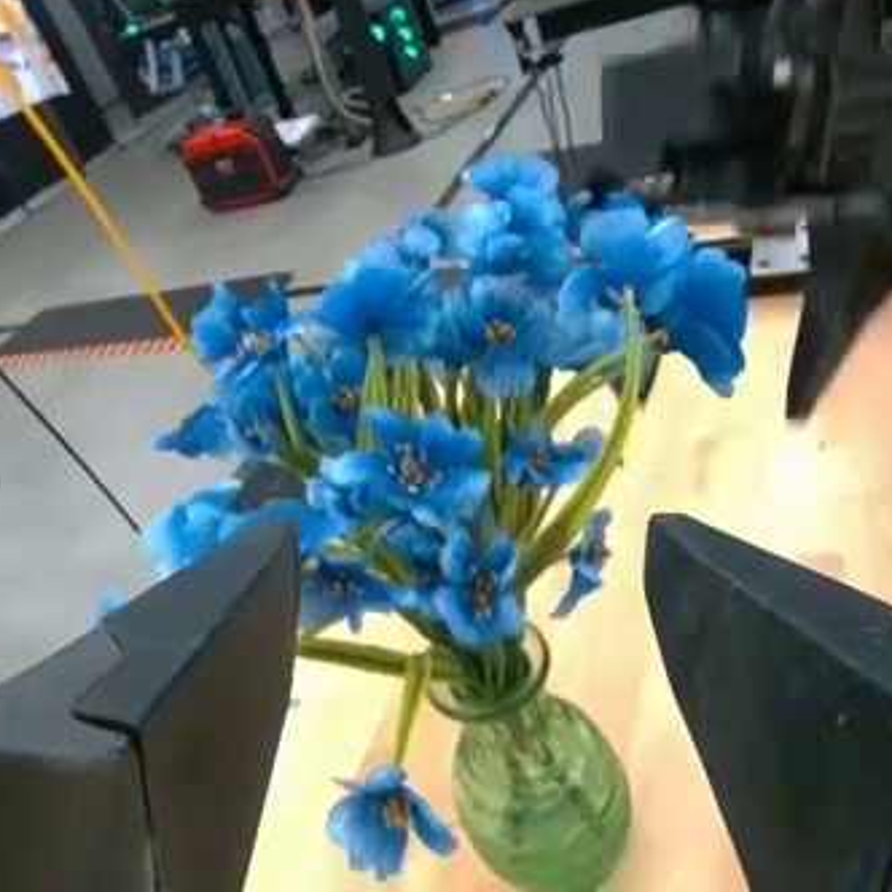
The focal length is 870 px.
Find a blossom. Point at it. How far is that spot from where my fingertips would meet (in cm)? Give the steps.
Where the fingertips would meet: at (475, 568), depth ≈ 11.0 cm
Blossom: at (382, 810), depth ≈ 19.0 cm
Ahead = object depth - fingertip depth = 19.0 - 11.0 = 8.0 cm
Right of the fingertips ≈ -1.3 cm
Down from the fingertips ≈ 6.7 cm
Straight-line distance = √(ahead² + right² + down²) = √(8.0² + (-1.3)² + 6.7²) = 10.5 cm
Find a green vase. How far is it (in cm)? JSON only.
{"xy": [538, 775], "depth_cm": 34.3}
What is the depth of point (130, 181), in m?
5.510
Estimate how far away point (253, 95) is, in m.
4.575
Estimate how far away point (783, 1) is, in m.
0.304
